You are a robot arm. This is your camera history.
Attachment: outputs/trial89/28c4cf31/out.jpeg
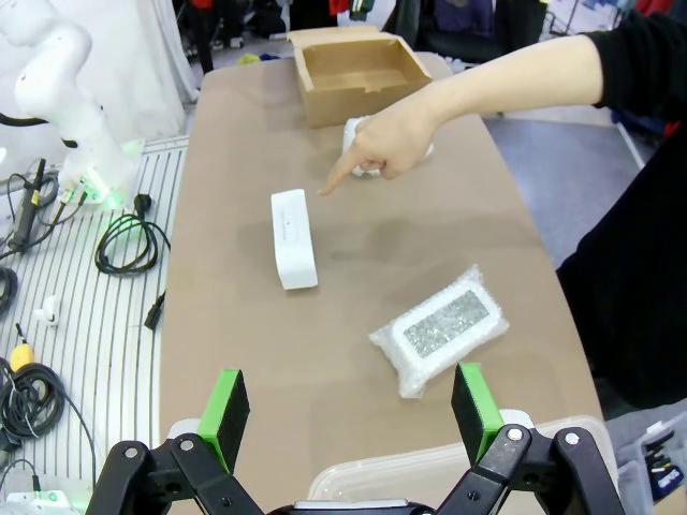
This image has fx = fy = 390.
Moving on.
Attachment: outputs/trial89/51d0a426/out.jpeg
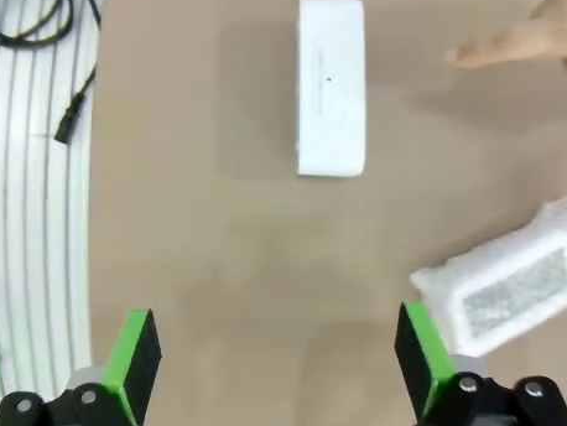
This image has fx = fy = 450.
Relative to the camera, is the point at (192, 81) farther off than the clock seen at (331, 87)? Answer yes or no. Yes.
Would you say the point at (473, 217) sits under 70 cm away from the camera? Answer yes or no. Yes.
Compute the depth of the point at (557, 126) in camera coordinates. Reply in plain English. The depth is 39.4 cm.
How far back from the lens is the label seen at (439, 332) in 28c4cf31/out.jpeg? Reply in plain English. I'd say 45.1 cm.
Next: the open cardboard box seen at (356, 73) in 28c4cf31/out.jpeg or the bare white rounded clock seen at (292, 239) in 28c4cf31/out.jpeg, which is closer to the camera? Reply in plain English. The closer one is the bare white rounded clock.
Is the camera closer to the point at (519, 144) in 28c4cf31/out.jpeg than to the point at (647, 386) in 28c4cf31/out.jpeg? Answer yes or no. No.
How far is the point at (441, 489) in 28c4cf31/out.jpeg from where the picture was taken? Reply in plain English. 40.3 cm from the camera.
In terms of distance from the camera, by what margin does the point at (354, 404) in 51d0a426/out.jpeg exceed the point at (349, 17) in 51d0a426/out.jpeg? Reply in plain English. 9.9 cm.
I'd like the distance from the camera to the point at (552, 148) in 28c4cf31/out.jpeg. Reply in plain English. Somewhere near 204.9 cm.
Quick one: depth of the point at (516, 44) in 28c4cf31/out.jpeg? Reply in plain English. Approximately 191.9 cm.
